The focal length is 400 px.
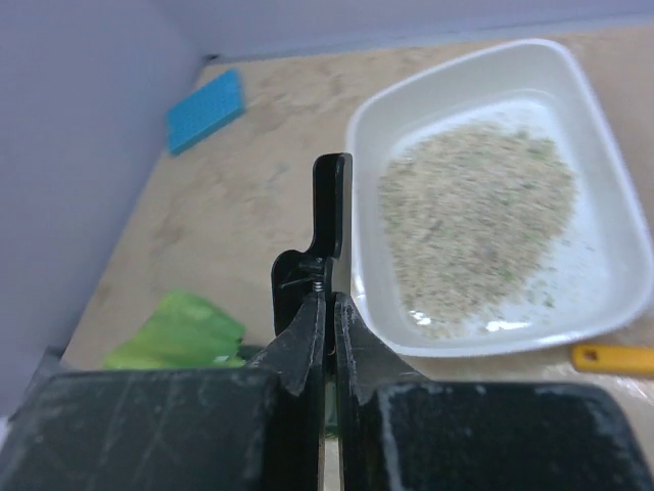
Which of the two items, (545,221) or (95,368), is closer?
(545,221)

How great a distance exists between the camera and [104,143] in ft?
2.65

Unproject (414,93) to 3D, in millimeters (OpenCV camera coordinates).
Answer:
(106, -212, 537)

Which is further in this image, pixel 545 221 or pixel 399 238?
pixel 399 238

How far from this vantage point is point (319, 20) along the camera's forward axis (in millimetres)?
723

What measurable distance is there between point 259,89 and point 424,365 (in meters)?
0.62

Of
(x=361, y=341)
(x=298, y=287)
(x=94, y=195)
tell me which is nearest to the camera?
(x=361, y=341)

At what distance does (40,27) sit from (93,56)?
89 millimetres

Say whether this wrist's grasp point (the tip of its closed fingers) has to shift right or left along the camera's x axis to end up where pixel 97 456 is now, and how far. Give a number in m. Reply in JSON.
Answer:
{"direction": "left", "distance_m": 0.016}

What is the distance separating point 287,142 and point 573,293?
49.9cm

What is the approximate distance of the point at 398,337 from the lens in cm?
44.2

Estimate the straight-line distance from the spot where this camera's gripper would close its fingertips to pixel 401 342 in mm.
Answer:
299

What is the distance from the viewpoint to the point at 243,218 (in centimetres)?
68.6

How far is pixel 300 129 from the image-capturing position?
702 millimetres

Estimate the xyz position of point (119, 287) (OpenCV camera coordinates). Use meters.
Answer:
(-0.418, 0.070, 0.772)

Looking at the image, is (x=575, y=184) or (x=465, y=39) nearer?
(x=575, y=184)

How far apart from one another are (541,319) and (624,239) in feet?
0.36

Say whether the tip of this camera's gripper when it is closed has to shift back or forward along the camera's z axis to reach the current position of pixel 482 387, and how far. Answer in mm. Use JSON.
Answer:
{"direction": "back", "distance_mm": 116}

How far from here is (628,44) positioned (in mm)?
495

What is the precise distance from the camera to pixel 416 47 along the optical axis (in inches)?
25.68

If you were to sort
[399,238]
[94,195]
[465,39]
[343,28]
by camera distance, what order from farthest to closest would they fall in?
[94,195], [343,28], [465,39], [399,238]

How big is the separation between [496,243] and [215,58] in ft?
2.62

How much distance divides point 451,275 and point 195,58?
816 millimetres

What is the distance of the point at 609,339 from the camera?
15.47 inches

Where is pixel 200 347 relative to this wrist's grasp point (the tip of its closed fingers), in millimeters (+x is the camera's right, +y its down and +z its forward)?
(-136, 80, 262)

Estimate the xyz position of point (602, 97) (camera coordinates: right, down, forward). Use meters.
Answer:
(0.327, -0.188, 0.485)

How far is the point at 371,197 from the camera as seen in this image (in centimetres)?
53.4
